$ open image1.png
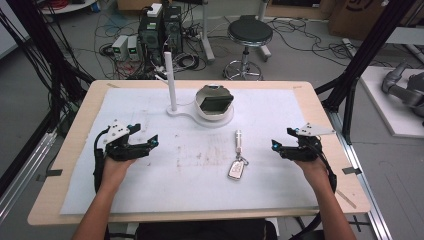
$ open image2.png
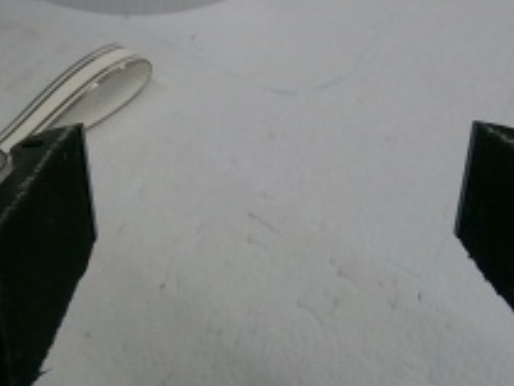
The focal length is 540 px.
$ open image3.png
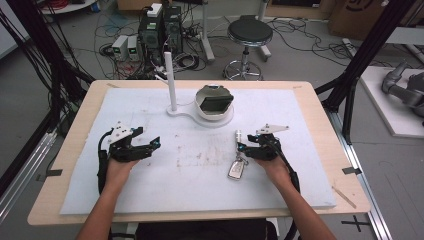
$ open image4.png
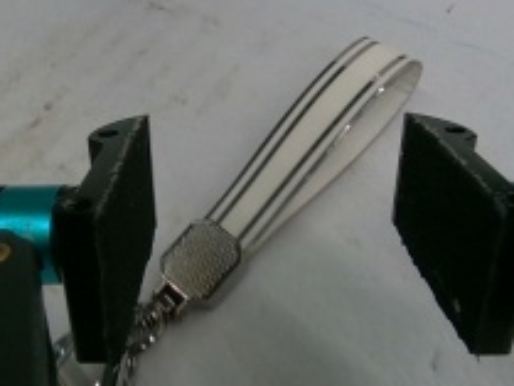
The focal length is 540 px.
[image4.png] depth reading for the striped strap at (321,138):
0.132 meters.
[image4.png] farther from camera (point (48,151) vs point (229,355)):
Point (48,151).
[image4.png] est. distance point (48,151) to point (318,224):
0.083 meters.
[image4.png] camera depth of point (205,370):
0.121 meters.
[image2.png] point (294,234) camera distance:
0.196 meters.
